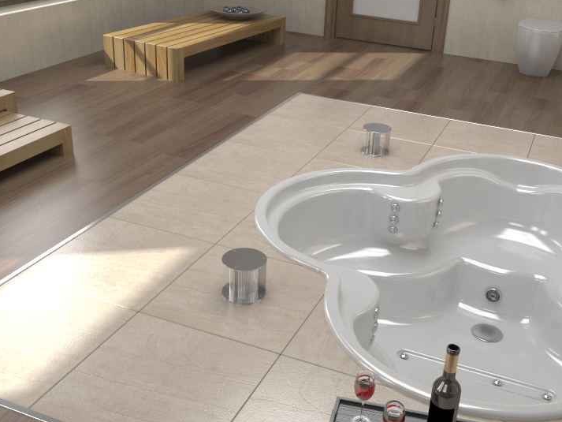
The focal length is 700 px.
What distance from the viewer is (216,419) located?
1.86 metres

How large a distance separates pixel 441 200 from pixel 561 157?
855 mm

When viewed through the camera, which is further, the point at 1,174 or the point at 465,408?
the point at 1,174

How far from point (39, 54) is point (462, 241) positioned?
9.95 feet

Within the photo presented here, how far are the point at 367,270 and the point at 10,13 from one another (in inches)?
111

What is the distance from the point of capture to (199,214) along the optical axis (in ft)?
9.56

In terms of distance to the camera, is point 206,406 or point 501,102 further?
point 501,102

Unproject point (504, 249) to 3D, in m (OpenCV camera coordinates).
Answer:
(1.15, 0.20, 3.54)

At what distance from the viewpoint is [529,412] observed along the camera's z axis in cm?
188

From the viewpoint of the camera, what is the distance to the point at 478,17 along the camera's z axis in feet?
18.0

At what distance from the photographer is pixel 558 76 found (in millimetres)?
5215

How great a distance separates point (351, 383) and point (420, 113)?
258cm

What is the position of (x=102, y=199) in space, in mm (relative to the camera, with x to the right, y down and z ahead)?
(-755, -48, 3010)

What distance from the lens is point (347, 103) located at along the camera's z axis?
4.36 meters

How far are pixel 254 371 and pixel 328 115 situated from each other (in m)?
2.36

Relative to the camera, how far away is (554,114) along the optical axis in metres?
4.33

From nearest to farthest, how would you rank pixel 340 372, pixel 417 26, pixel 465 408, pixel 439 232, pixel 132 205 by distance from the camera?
pixel 465 408 → pixel 340 372 → pixel 132 205 → pixel 439 232 → pixel 417 26

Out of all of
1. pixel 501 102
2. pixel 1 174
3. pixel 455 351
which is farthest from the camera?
pixel 501 102

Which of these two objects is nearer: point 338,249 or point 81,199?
point 81,199

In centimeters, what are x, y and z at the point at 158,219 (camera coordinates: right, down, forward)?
(-49, 3, 286)

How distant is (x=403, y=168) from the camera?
3.44 m

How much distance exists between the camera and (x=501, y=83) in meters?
4.96

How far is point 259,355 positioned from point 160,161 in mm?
1558
